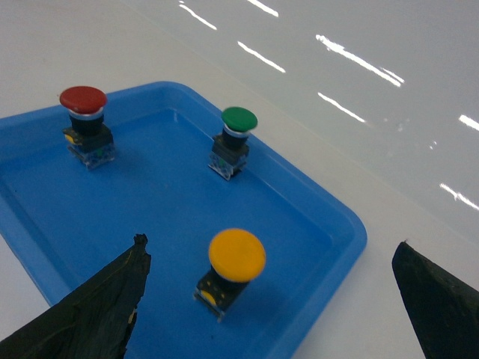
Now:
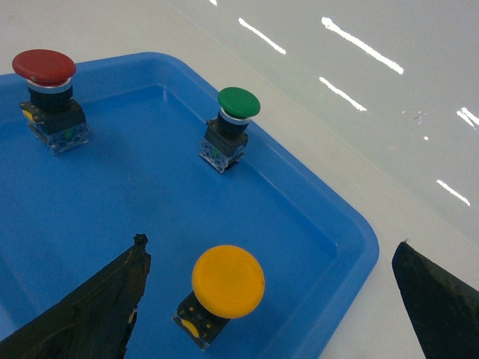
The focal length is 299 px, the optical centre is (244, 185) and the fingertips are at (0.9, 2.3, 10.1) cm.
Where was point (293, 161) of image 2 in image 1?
[290, 167]
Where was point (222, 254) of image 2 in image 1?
[230, 235]
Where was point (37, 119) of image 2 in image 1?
[76, 141]
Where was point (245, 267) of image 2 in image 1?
[249, 244]
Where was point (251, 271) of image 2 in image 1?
[255, 247]
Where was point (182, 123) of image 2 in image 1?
[191, 140]
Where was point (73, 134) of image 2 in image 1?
[103, 152]
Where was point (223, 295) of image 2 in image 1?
[234, 264]
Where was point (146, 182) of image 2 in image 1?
[164, 190]
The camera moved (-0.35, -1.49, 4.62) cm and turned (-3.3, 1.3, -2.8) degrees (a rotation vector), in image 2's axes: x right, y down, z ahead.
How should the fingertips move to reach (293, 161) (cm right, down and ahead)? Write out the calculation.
Same point in image 1: (290, 167)
Lens distortion: small
With the camera's turn undone = (290, 167) rotated by (3.3, -1.3, 2.8) degrees = (285, 152)
Shift in y = 152 − 161 = -9 px, too small to triangulate
Depth ≈ 30.1 cm
Right of the camera = (x − centre x) × depth ÷ focal length = (293 − 244) × 30.1 ÷ 299 = 4.9 cm
Down from the camera = (y − centre y) × depth ÷ focal length = (161 − 185) × 30.1 ÷ 299 = -2.4 cm
From the fingertips = (right, down, depth) − fingertips = (4.9, -2.4, 30.1) − (0.9, 2.3, 10.1) = (4.0, -4.7, 20.0) cm
Would the fingertips close on that exact spot? no
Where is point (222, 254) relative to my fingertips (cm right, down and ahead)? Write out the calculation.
Same point in image 1: (230, 235)
Lens distortion: small
With the camera's turn undone = (230, 235) rotated by (3.3, -1.3, 2.8) degrees = (221, 217)
Shift in y = 217 − 254 = -37 px
Pixels from centre = 217 − 185 = 32 px
Depth = (focal length × move down − pixels from centre × move ahead) ÷ shift = (299 × (-1.49) − 32 × 4.62) ÷ (-37) = (-445.51 − 147.84) ÷ (-37) = -593.35 ÷ (-37) = 16.0 cm
Right of the camera = (x − centre x) × depth ÷ focal length = (222 − 244) × 16.0 ÷ 299 = -1.2 cm
Down from the camera = (y − centre y) × depth ÷ focal length = (254 − 185) × 16.0 ÷ 299 = 3.7 cm
From the fingertips = (right, down, depth) − fingertips = (-1.2, 3.7, 16.0) − (0.9, 2.3, 10.1) = (-2.1, 1.4, 5.9) cm
Would the fingertips close on that exact spot? no
